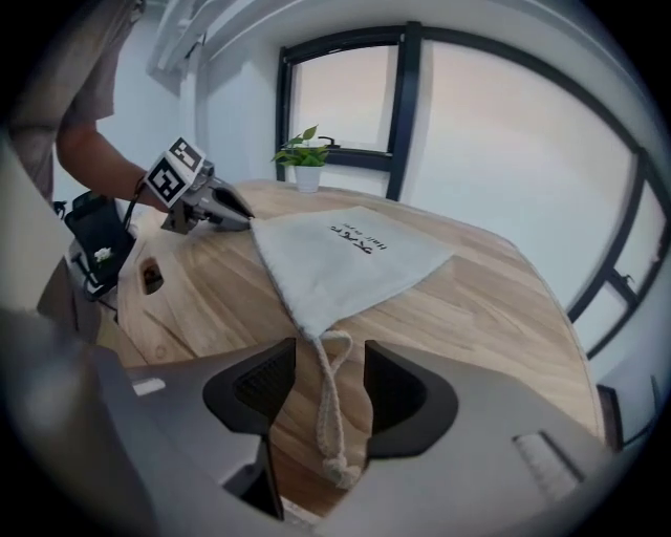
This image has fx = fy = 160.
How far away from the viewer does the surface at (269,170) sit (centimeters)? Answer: It's about 113.2 centimeters away.
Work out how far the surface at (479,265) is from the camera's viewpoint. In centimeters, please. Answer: Roughly 24.2 centimeters from the viewpoint.
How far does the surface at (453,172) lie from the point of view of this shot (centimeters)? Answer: Depth: 67.1 centimeters.
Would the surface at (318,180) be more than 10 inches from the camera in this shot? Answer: yes
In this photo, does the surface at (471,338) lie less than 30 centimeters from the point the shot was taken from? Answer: yes
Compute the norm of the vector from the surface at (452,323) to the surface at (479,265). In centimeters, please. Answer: About 19.2 centimeters, straight-line.
